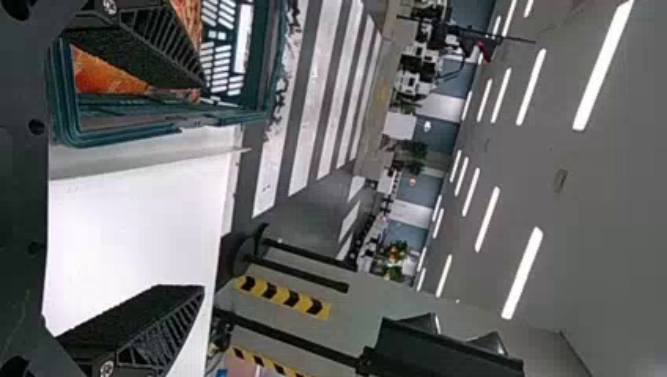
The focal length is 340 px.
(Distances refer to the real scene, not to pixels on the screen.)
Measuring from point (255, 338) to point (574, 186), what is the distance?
335.4cm

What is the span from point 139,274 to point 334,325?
2289mm

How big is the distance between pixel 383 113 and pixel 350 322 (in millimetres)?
5659

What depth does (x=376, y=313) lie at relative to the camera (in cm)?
268.9

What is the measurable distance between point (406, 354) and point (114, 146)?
67.45 inches

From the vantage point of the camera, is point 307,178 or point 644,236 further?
point 307,178

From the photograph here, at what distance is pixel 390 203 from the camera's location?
15007 mm

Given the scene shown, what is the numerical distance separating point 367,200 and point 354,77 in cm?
607.8

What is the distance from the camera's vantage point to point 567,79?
435.6 cm

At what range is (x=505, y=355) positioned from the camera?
1.70 metres

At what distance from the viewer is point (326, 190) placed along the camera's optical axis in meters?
4.98

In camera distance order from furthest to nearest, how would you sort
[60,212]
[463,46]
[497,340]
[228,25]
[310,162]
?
[463,46] → [310,162] → [497,340] → [228,25] → [60,212]

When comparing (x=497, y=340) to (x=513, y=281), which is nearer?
(x=497, y=340)

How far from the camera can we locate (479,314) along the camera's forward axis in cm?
294.2

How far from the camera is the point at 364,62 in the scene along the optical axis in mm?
5160

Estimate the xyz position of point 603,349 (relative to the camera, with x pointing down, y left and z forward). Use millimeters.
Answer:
(1140, -1884, 2363)

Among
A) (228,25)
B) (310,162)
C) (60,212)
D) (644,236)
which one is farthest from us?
(310,162)

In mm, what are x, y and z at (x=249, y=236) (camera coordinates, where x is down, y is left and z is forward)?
(405, 688, 2784)

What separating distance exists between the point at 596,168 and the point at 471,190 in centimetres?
559.5

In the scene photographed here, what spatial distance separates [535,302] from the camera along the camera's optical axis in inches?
139.74

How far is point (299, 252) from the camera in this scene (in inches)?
118.76

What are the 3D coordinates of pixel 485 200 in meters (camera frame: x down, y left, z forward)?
(0.274, -3.101, 6.962)

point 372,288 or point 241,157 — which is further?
point 372,288
